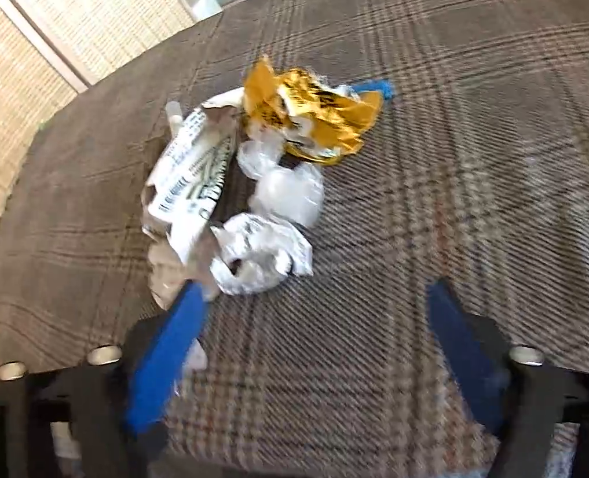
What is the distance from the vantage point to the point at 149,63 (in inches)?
18.54

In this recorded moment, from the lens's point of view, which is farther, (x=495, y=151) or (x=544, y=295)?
(x=495, y=151)

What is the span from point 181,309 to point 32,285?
35.9cm

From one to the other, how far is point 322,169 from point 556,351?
0.557ft

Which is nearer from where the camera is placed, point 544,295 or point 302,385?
point 544,295

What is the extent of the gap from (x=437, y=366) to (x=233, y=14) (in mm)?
484

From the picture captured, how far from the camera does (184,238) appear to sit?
19.4 centimetres

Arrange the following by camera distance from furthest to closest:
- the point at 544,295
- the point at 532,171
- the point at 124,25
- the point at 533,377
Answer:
the point at 124,25 > the point at 532,171 > the point at 544,295 > the point at 533,377

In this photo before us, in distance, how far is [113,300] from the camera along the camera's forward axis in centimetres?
25.4

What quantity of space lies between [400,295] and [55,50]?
87.3 cm

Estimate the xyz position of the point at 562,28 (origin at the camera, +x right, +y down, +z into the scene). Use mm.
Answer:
(209, -157, 182)

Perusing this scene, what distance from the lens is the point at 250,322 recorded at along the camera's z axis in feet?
0.641

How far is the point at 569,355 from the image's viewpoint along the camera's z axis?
0.116 meters

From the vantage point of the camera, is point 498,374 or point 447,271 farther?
point 447,271

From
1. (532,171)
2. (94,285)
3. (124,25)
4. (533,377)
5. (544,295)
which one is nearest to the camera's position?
(533,377)

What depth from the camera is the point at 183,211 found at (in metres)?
0.205

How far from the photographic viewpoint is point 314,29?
0.309 m

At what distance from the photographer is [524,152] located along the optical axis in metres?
0.164

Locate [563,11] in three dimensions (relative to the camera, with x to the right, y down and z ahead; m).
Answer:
(0.225, -0.182, 0.187)

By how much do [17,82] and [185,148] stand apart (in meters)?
0.723

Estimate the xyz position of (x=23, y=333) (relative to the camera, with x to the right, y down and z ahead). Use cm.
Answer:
(-30.0, 11.6, 30.3)

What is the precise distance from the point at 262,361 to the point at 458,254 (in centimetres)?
11.4

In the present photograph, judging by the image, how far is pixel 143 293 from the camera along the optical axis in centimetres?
24.3
